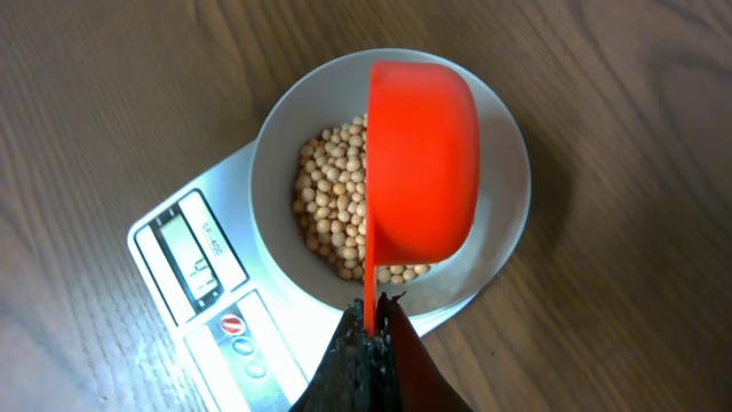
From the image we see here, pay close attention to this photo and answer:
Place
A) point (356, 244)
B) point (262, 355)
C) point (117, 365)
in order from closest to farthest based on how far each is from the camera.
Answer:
point (356, 244) → point (262, 355) → point (117, 365)

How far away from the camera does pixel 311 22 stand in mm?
270

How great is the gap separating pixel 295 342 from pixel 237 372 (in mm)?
39

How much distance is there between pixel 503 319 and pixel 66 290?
28.5cm

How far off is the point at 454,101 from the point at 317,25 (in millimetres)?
208

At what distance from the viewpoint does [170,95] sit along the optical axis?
0.268 metres

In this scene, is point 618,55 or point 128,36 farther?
point 128,36

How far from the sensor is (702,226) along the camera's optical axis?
0.735 feet

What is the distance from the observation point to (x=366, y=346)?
7.3 centimetres

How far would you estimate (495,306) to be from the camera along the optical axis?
0.737 feet

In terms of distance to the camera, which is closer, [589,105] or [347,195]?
[347,195]

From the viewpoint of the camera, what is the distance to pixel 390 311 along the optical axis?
8.9cm

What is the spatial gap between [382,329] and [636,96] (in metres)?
0.257

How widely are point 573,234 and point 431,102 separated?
18.0cm

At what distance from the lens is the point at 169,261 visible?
22.8cm

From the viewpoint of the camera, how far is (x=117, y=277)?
0.246m

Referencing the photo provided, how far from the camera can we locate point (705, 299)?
8.53 inches

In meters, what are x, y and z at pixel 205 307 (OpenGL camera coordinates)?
(-0.094, -0.062, -0.221)

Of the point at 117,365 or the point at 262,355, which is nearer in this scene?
the point at 262,355

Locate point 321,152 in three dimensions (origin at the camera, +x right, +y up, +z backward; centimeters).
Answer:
(-2.1, 2.7, -19.5)

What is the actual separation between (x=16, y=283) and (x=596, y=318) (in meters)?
0.377

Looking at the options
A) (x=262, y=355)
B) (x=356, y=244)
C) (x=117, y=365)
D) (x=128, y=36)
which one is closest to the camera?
(x=356, y=244)

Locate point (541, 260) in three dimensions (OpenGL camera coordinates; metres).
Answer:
(0.110, -0.035, -0.227)
